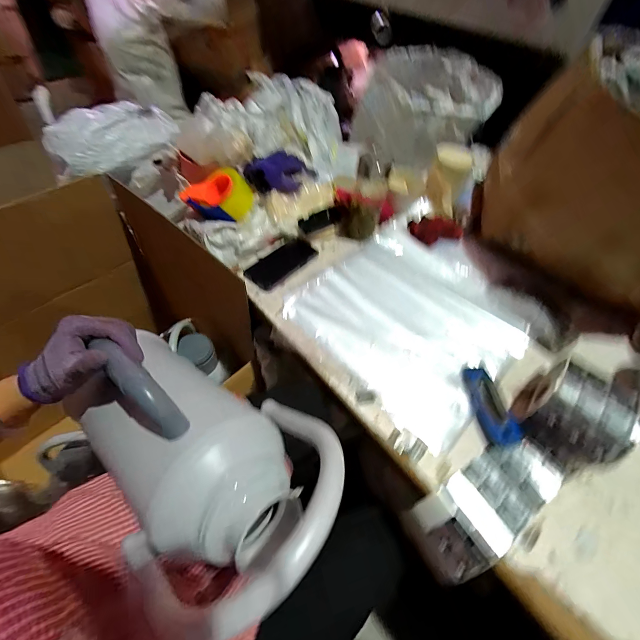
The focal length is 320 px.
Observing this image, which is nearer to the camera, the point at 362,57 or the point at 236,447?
the point at 236,447

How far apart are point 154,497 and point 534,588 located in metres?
0.474

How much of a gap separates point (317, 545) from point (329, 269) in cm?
56.9

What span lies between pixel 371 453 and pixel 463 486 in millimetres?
262

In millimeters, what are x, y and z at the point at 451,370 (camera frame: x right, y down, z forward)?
(236, 90, 580)

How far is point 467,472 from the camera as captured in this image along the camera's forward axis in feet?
1.603

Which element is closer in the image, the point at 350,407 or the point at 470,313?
the point at 350,407

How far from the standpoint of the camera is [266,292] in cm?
67.6

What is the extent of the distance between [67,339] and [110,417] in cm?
10.0

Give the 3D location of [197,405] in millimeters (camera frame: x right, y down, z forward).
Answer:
(-132, 92, 349)

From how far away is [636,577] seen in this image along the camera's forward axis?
422mm

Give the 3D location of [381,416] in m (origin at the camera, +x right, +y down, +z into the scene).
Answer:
(0.100, 0.159, 0.530)

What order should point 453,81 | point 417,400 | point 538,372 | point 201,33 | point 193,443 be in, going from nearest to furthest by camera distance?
point 193,443 < point 417,400 < point 538,372 < point 453,81 < point 201,33

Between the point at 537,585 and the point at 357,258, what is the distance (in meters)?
0.612

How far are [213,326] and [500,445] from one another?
3.229ft

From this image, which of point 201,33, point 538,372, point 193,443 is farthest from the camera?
point 201,33

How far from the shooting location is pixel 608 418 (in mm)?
451

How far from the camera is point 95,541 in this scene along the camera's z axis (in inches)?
15.42

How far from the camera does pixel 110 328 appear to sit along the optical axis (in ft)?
1.208

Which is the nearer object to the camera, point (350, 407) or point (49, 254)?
point (350, 407)

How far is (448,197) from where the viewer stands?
2.598 ft

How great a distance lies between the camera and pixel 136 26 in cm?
160.1

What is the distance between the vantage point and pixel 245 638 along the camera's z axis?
40.0 cm
